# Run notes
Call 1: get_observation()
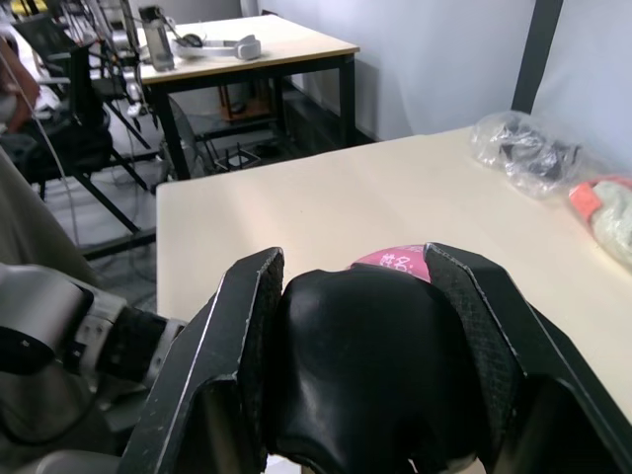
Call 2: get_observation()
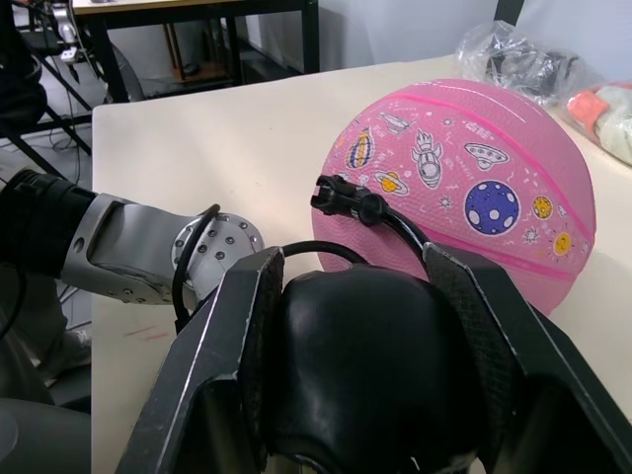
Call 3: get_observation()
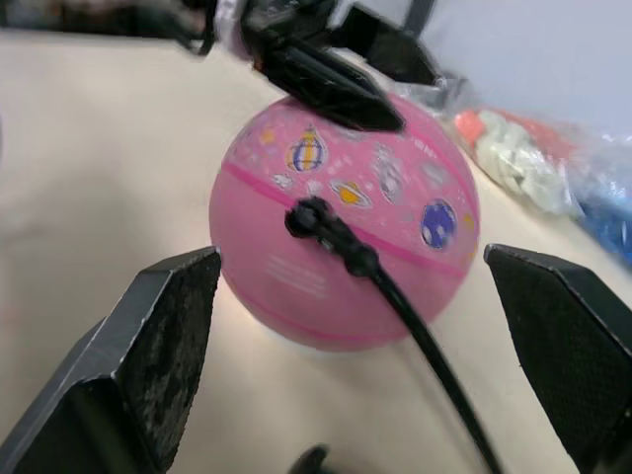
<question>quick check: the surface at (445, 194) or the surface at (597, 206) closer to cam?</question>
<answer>The surface at (445, 194) is nearer.</answer>
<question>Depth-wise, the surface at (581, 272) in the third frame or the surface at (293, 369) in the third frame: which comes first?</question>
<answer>That would be the surface at (581, 272) in the third frame.</answer>
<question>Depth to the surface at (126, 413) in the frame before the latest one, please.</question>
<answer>10 in or so.</answer>
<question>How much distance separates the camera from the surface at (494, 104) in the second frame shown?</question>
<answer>It's 9 in away.</answer>
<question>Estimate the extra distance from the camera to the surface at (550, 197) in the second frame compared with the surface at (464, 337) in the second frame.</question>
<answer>Approximately 5 in.</answer>
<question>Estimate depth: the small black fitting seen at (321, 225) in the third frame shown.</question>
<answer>Depth: 7 in.</answer>
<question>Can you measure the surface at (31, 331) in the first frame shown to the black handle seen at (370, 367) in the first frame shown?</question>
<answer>The distance is about 12 in.</answer>
